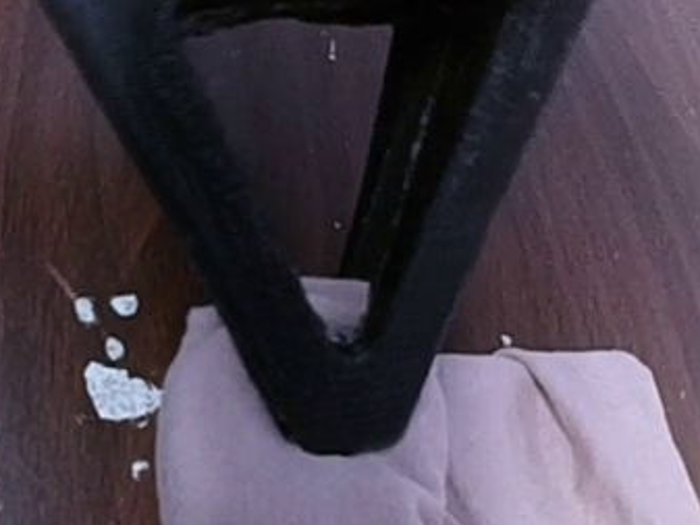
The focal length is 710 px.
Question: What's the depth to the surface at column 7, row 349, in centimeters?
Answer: 11.2 centimeters

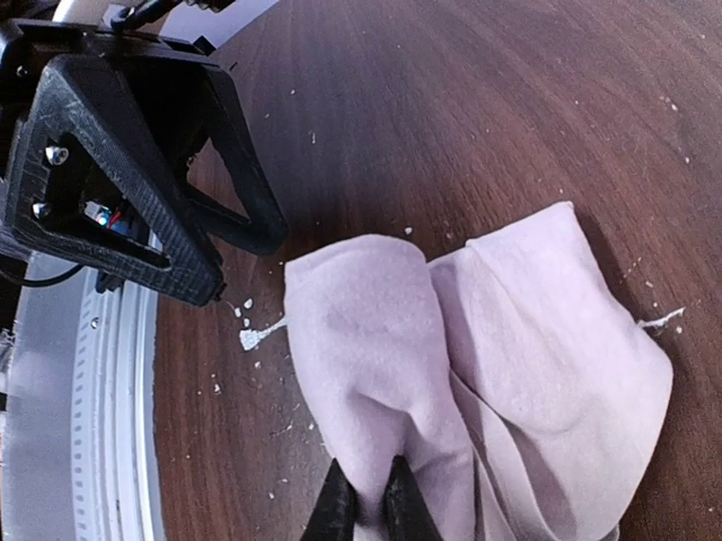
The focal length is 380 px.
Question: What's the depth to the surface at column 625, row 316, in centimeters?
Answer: 8.5 centimeters

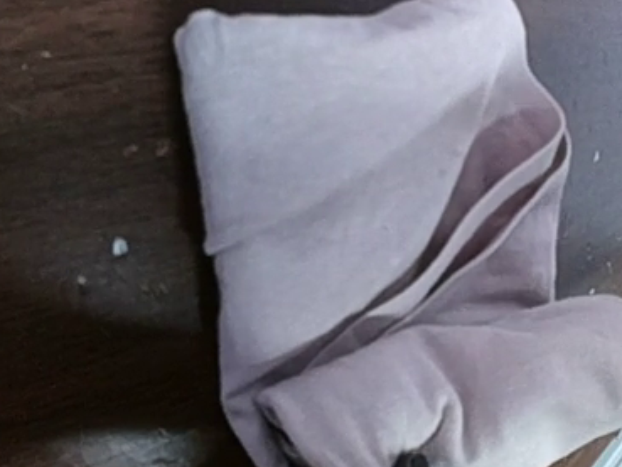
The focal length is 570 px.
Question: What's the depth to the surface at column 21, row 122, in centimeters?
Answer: 7.3 centimeters

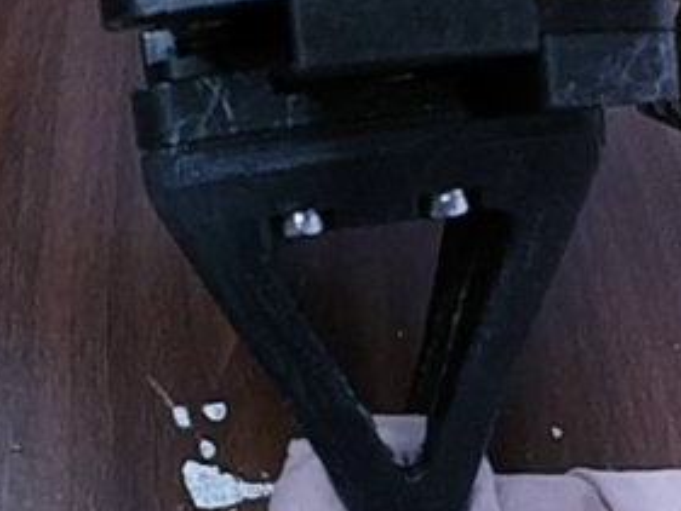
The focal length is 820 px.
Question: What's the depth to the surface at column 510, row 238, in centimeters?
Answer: 12.1 centimeters

